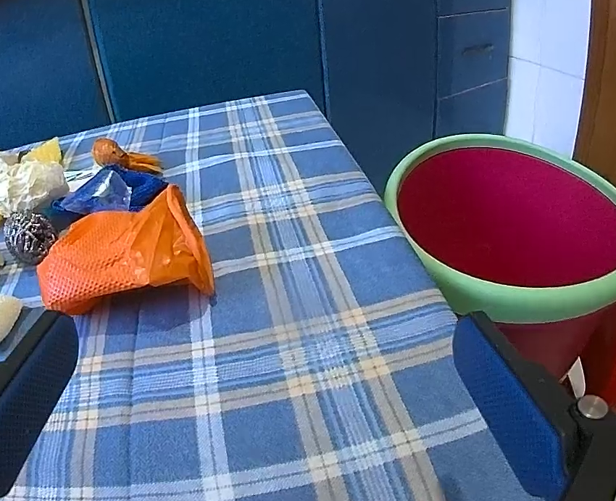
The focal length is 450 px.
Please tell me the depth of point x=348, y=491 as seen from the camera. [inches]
6.9
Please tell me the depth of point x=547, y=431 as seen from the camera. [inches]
2.8
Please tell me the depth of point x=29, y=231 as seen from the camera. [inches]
11.3
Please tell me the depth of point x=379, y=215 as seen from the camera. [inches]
12.9
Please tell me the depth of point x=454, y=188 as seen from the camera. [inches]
18.0
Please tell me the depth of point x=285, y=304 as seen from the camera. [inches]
10.5
